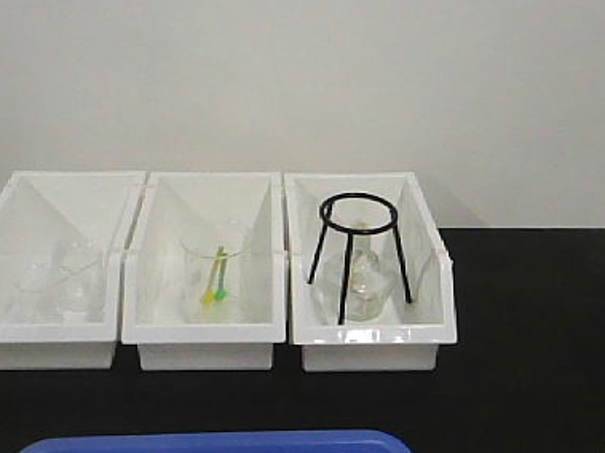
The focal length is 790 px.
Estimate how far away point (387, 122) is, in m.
0.963
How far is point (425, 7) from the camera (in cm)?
90.4
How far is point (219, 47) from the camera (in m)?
0.925
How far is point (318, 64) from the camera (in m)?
0.936
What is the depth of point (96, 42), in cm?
91.3
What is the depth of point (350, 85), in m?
0.943
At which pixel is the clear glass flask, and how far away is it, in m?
(366, 270), 0.850 m
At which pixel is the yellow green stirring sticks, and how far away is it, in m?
(216, 291), 0.858 m
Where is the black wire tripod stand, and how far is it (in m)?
(326, 220), 0.933 m
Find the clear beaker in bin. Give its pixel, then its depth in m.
(213, 291), 0.859 m
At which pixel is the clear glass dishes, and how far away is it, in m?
(69, 287), 0.877 m
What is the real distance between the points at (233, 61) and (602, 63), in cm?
44.2
